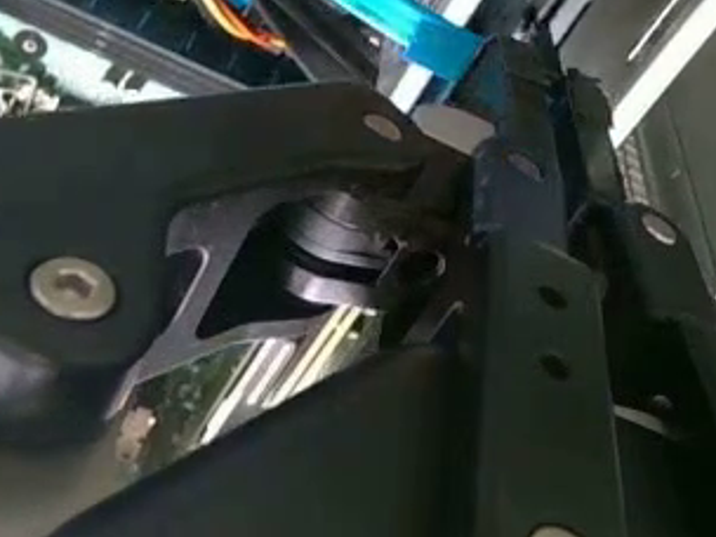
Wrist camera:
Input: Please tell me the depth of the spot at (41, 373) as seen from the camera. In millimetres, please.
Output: 69
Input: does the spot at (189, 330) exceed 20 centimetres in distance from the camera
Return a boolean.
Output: false
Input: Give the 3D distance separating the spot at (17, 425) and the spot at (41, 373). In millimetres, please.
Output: 5
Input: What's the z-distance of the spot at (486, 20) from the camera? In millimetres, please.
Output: 183
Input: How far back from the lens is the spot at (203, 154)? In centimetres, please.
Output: 9.3
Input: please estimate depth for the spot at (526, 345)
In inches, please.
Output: 3.2
